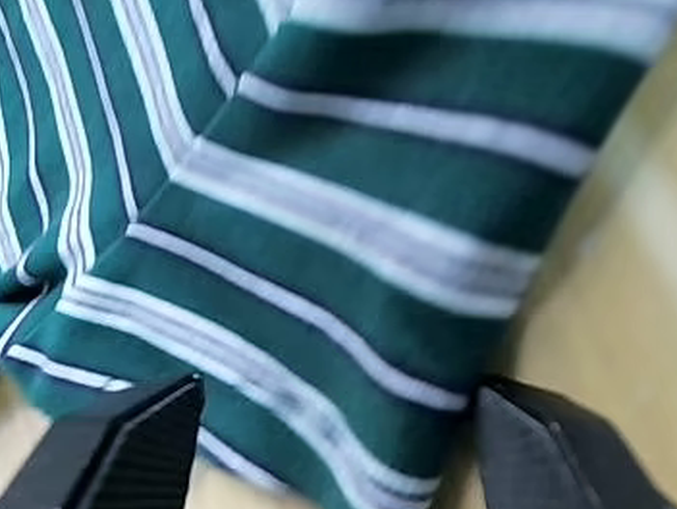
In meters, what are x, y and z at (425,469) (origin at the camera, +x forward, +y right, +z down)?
(0.090, 0.014, 0.034)

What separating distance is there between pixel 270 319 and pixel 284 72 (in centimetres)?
4.2

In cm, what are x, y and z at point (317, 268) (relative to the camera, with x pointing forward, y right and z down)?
(9.9, -0.4, 0.3)

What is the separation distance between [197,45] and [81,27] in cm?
4.5

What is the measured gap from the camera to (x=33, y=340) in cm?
14.2

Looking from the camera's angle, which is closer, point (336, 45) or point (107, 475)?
point (107, 475)

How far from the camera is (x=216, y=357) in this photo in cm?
11.4

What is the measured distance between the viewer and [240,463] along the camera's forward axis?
11.3 centimetres

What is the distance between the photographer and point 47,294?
0.506ft

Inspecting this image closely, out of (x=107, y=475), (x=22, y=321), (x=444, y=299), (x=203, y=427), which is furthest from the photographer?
(x=22, y=321)

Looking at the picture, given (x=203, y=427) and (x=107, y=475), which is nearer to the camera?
(x=107, y=475)

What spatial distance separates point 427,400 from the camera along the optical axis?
0.088m

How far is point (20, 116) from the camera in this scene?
0.175 metres

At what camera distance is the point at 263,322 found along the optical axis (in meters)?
0.107

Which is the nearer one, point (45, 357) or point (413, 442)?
point (413, 442)

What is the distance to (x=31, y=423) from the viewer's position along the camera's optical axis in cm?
18.4

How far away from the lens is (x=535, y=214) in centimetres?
8.1

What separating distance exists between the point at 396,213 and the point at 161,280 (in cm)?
5.7

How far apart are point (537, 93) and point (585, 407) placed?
0.043 m

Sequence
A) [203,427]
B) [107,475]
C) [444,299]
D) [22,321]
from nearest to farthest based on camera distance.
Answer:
[107,475]
[444,299]
[203,427]
[22,321]

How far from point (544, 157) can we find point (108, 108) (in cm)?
10.9

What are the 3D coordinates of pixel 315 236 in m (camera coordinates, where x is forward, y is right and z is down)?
(0.098, -0.004, -0.003)

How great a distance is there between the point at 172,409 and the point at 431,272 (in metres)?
0.043
